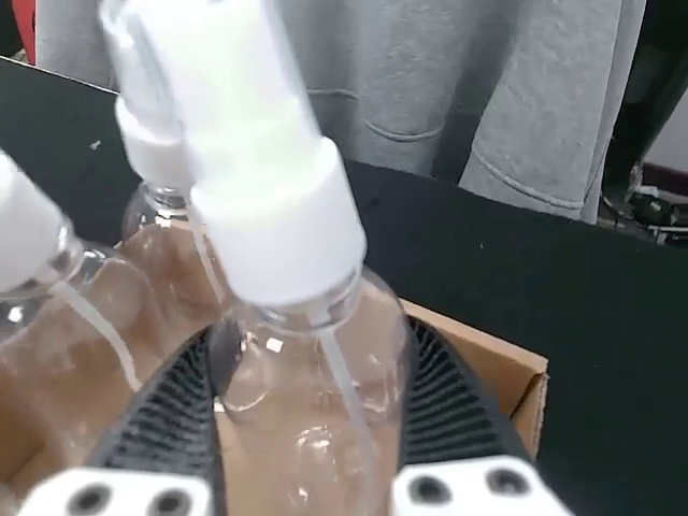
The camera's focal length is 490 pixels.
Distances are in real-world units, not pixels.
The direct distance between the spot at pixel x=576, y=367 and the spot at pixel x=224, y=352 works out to 17.3 cm.
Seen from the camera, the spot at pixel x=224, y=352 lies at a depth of 10.6 cm.
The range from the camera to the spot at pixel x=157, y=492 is 7.3 cm.
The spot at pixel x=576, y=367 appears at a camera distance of 21.7 cm.
